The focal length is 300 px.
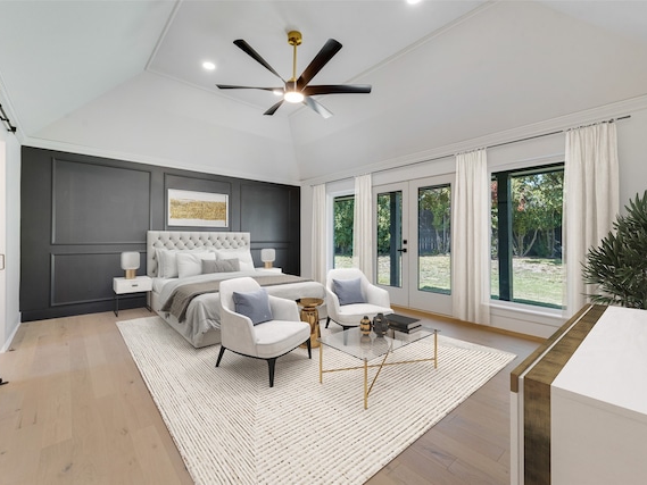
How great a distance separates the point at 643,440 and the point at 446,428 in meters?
1.54

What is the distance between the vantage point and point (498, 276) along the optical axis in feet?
14.3

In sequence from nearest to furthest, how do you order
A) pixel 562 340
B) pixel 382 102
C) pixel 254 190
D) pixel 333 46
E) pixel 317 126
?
1. pixel 562 340
2. pixel 333 46
3. pixel 382 102
4. pixel 317 126
5. pixel 254 190

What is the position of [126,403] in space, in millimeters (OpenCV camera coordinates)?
(-1493, 1222, 2195)

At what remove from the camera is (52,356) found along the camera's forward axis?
9.90ft

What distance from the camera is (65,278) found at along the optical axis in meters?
4.44

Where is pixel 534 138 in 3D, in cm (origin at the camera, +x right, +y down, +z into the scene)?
(270, -134, 387)

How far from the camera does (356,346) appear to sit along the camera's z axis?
249 centimetres

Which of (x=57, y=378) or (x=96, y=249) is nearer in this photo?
(x=57, y=378)

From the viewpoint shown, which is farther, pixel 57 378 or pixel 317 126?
pixel 317 126

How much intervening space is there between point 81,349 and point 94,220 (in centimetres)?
236

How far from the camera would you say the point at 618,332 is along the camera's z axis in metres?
1.30

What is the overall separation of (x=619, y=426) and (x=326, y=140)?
564 centimetres

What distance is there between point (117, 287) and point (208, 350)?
91.2 inches

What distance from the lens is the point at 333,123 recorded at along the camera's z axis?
208 inches

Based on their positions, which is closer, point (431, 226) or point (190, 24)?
point (190, 24)

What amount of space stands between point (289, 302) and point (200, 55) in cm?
330

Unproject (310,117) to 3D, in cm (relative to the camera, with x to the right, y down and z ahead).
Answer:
(-24, -231, 546)

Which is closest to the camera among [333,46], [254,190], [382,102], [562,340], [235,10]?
[562,340]

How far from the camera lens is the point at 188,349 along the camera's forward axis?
3.25 meters

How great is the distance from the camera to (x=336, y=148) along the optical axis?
5822 millimetres

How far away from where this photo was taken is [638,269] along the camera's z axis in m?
2.63

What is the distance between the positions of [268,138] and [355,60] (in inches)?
102
